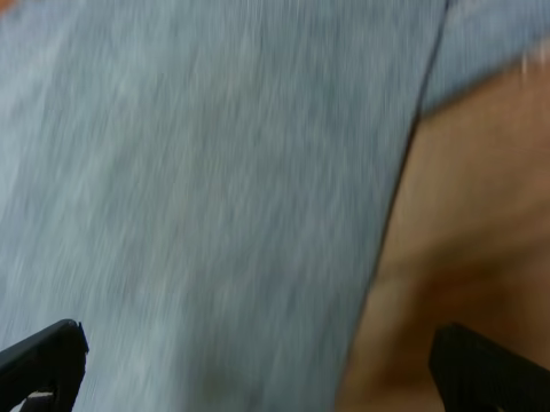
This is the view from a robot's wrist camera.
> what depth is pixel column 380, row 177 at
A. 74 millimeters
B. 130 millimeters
B.
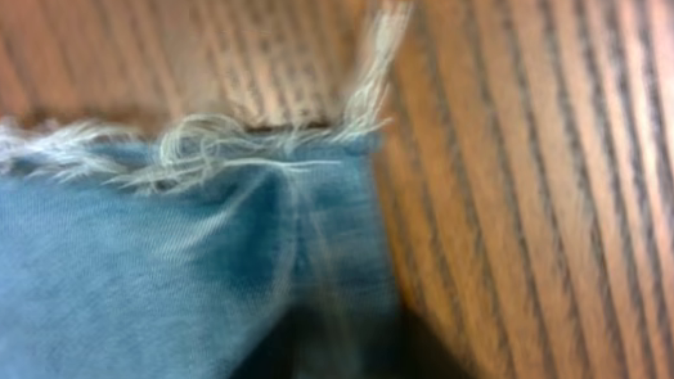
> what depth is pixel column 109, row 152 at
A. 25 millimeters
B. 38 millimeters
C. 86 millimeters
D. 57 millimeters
C.
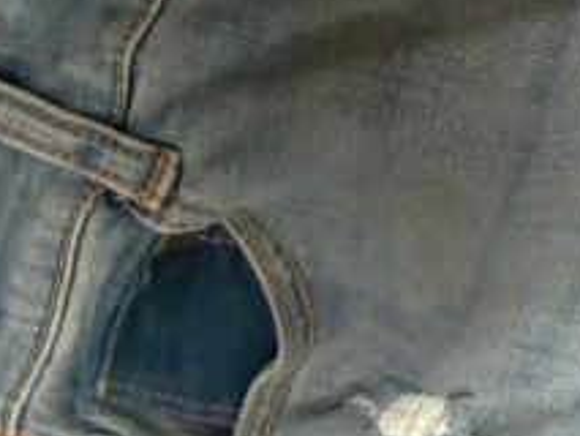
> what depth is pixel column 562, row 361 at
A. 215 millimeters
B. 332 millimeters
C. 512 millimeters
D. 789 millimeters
A.
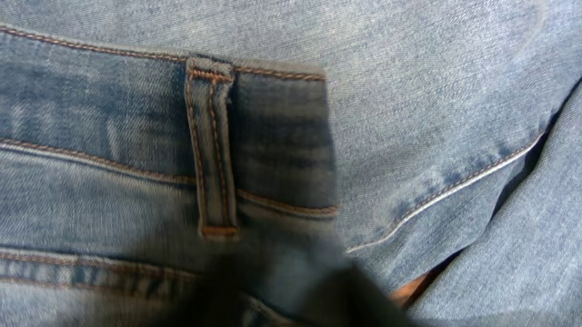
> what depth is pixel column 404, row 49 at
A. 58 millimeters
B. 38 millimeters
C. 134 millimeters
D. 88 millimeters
C.
